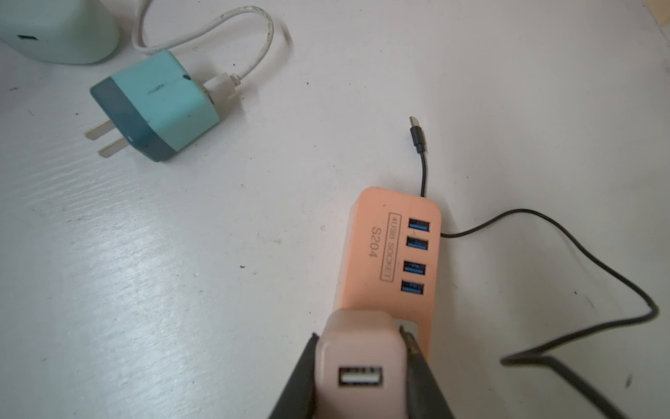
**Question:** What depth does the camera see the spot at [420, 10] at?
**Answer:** 20.8 centimetres

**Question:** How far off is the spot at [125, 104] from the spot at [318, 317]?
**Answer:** 15.1 centimetres

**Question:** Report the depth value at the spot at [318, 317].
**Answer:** 15.8 centimetres

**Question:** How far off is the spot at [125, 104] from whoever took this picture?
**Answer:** 14.7 centimetres

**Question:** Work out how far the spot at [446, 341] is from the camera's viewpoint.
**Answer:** 16.2 centimetres

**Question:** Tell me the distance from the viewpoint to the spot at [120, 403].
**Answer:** 14.6 centimetres

